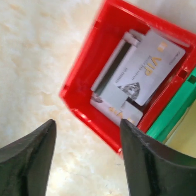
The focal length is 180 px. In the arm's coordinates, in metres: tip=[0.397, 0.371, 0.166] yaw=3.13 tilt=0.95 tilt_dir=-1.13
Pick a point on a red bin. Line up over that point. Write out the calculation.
Red bin: at (83, 80)
Going straight down, the gripper lands at: (132, 109)
Error right in the picture ≈ -0.063 m
Error up in the picture ≈ 0.041 m
Picture right, in the arm's axes = (cos(yaw), sin(yaw)) = (cos(3.13), sin(3.13)) = (-1.000, 0.012)
Picture up, in the arm's axes = (-sin(yaw), cos(yaw)) = (-0.012, -1.000)
Move = error right × picture right + error up × picture up = -0.063 × (-1.000, 0.012) + 0.041 × (-0.012, -1.000) = (0.063, -0.042) m
Target = tip + move = (0.397, 0.371) + (0.063, -0.042) = (0.460, 0.329) m
Distance to move = √(0.063² + (-0.042)²) = 0.076 m
Already lined up (within 0.02 m)? 0.076 ≥ 0.02, so no
